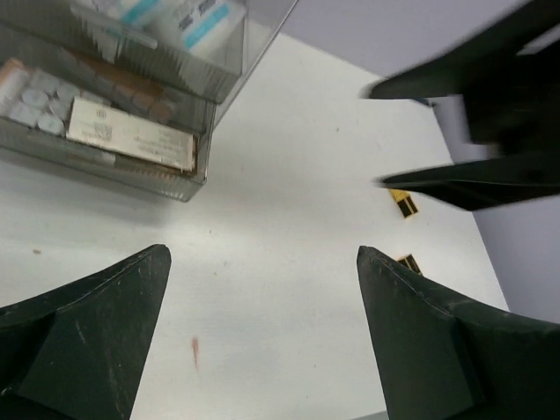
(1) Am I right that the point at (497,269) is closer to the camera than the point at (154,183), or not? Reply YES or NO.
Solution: NO.
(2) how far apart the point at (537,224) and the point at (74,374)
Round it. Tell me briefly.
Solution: Best guess: 92 centimeters.
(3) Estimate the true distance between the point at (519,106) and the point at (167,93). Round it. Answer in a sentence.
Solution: I get 32 centimeters.
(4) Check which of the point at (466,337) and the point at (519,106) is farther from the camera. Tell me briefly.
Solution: The point at (519,106).
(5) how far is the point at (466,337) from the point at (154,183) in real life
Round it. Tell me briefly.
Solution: About 34 centimeters apart.
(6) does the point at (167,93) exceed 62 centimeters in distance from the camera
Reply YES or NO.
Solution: NO.
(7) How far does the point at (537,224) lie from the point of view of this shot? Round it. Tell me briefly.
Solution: 77 centimeters from the camera.
